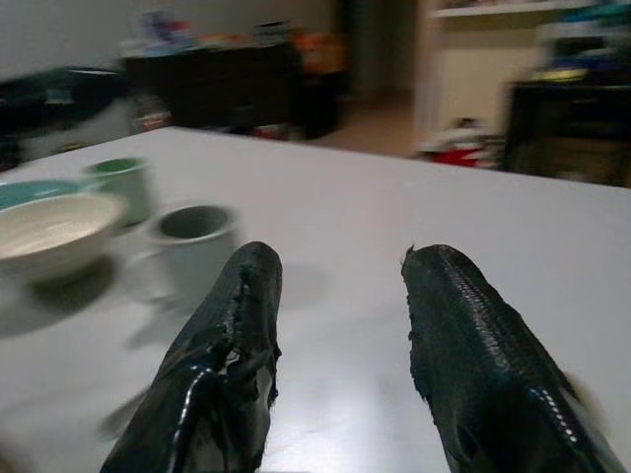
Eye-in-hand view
Which of these is closer to the viewer: the surface at (x=50, y=220) or the surface at (x=63, y=444)? Answer in JSON. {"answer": "surface at (x=63, y=444)"}
Which of these is closer to the viewer: the surface at (x=40, y=439) or the surface at (x=65, y=281)? Answer in JSON. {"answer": "surface at (x=40, y=439)"}
Which of these is closer to the viewer: the white bowl located at (x=44, y=232) or the surface at (x=353, y=397)? Answer in JSON. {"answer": "surface at (x=353, y=397)"}
Which of these is closer to the viewer: the surface at (x=429, y=387) or the green cup located at (x=123, y=182)? Answer in JSON. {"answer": "surface at (x=429, y=387)"}
I want to know how far the surface at (x=412, y=284) is from the camera. Measure in cm. Answer in JSON. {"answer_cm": 8.9}
Distance from the green cup located at (x=123, y=182) to the white bowl located at (x=44, y=232)? Measure in cm. Answer in JSON. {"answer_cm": 10.6}
Find the real distance, not the image one, between the surface at (x=412, y=284) and the surface at (x=40, y=439). Measure in cm. Answer in JSON. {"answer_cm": 31.0}
